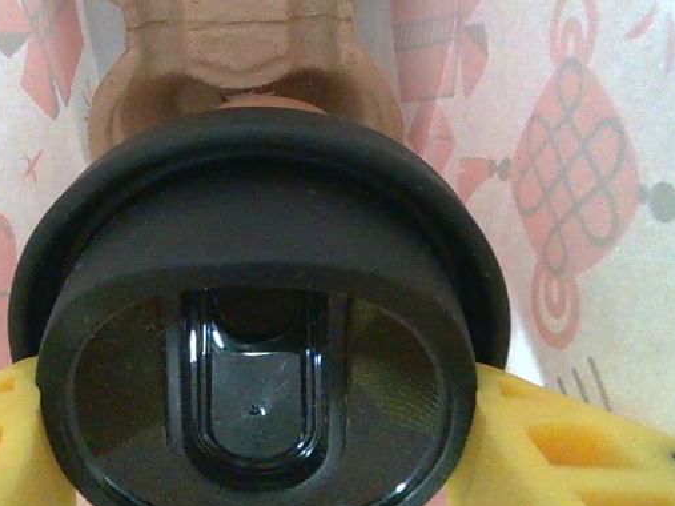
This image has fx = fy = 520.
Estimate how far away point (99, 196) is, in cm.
7.7
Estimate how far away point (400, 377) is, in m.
0.07
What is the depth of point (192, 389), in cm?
7.9
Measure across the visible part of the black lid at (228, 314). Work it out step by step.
Actual size ≈ 8.3 cm
Edge pixels: (11, 314), (507, 314)
Size in pixels = 507 − 11 = 496 px
